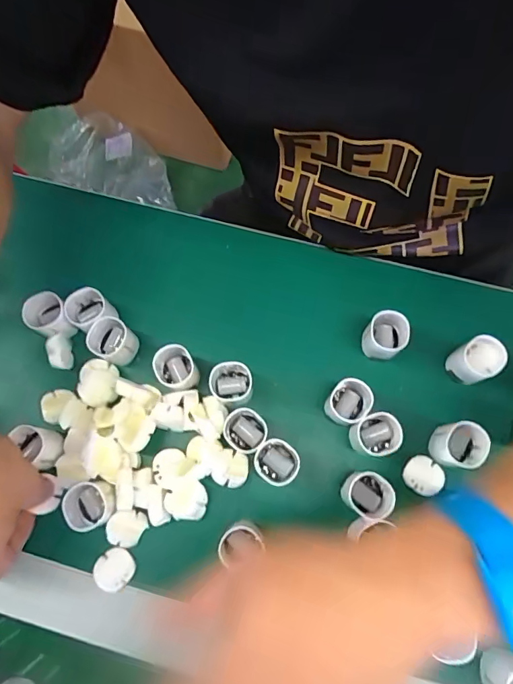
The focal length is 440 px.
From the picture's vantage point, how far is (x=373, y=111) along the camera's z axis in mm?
294

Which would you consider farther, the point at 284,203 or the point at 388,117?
the point at 284,203

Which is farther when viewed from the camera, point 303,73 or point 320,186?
point 320,186

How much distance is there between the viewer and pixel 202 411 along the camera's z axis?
1.027 ft

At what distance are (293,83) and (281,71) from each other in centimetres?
1.1

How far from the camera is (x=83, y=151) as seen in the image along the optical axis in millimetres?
1111

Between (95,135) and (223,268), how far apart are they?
88.3 centimetres

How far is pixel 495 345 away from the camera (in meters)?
0.318

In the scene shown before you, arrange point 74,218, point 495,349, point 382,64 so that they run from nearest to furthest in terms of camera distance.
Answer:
1. point 382,64
2. point 495,349
3. point 74,218

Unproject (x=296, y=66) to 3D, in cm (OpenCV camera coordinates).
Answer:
(2.6, -18.1, 29.0)

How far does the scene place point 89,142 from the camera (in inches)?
43.29

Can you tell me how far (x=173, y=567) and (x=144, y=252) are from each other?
0.826 ft

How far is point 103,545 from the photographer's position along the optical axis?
1.028 feet

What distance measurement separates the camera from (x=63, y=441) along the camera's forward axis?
33.5 centimetres

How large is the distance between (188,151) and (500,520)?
1216 mm

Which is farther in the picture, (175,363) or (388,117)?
(175,363)

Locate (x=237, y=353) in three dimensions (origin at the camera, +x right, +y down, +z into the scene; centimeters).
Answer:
(-1.7, 1.0, 41.1)

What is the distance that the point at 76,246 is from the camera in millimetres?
388

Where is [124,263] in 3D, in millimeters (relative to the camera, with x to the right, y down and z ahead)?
(-115, -68, 384)

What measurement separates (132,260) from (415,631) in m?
0.328

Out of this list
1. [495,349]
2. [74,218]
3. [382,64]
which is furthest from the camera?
[74,218]

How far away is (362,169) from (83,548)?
1.074 feet

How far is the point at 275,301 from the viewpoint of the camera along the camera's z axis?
1.381ft
